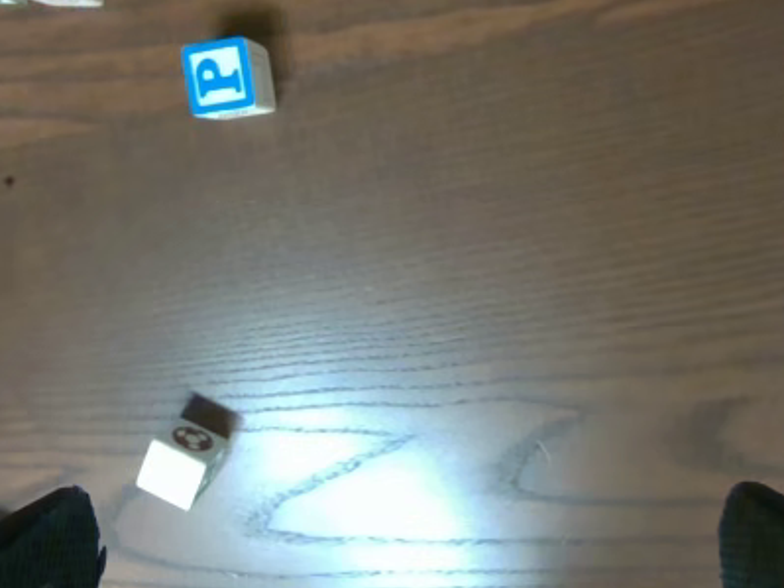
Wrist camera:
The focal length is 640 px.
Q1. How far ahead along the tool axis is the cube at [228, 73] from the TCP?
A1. About 216 mm.

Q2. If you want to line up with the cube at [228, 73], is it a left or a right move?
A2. Left.

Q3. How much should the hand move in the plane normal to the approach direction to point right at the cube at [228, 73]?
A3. Left by 74 mm, up by 46 mm.

